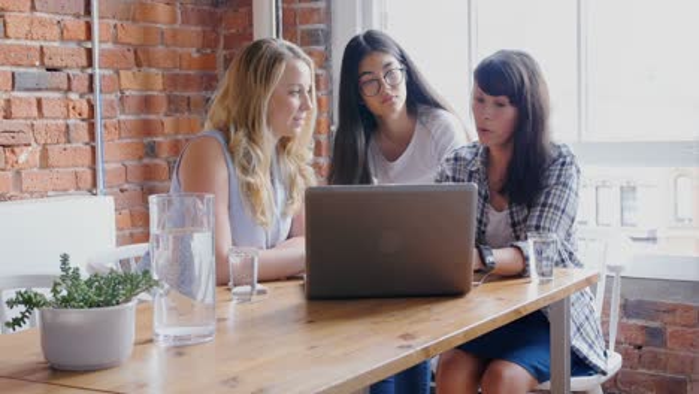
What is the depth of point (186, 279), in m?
1.63
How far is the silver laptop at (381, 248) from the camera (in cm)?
192.8
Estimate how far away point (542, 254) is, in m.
2.12
